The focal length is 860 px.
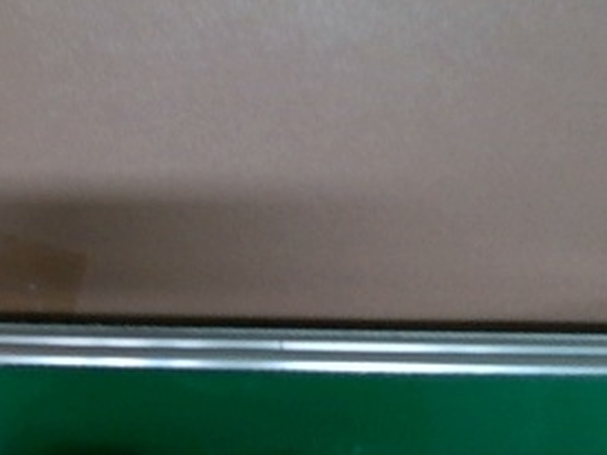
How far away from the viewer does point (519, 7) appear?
0.245 m

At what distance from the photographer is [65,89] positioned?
23.1cm

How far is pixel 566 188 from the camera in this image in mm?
255

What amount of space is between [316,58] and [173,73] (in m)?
0.040

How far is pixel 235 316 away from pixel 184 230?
29 mm

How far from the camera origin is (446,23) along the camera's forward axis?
243 mm

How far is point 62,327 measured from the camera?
0.618 feet

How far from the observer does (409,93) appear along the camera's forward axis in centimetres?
24.4

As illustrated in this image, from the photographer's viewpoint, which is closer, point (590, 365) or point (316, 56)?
point (590, 365)

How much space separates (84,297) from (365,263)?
8.1 cm

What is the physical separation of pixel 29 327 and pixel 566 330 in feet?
0.508

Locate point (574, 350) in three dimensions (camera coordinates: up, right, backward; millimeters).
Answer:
(-27, 58, -199)

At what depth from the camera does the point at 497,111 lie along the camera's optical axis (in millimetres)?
249

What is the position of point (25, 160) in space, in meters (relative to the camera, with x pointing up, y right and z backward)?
(0.019, -0.078, -0.232)

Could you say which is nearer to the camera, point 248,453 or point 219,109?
point 248,453

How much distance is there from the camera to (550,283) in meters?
0.258

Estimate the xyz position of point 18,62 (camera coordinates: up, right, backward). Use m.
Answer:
(0.046, -0.079, -0.228)

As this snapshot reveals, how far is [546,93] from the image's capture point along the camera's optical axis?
0.250 meters

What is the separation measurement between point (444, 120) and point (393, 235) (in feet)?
0.115

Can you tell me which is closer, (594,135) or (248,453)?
(248,453)

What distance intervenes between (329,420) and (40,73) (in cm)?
12.3
